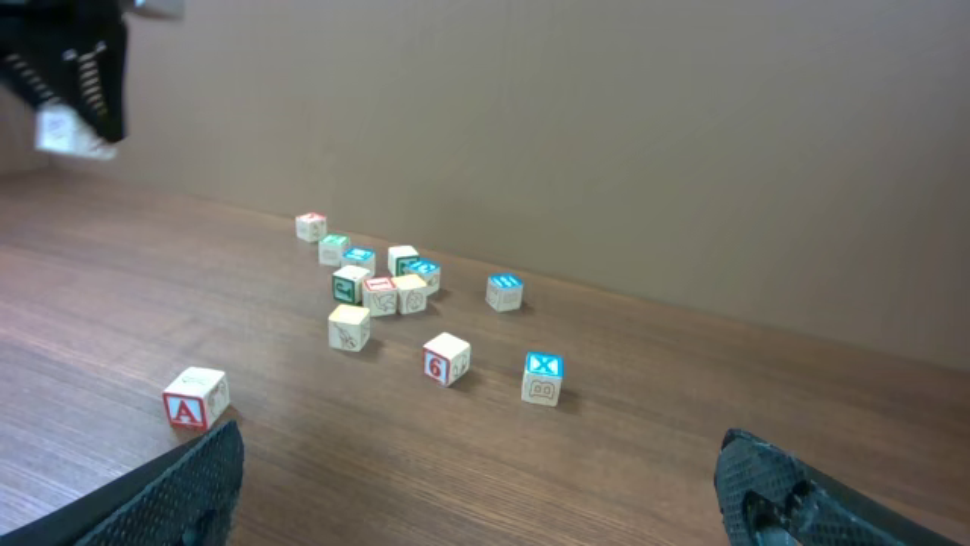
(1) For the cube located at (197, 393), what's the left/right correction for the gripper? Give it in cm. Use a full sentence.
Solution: The arm's lateral step to align the jaws with the cube located at (197, 393) is 19.5 centimetres left.
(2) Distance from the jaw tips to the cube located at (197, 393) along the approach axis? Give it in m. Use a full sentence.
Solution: Looking down the gripper's axis, the fingertips are behind the cube located at (197, 393) by 0.196 metres.
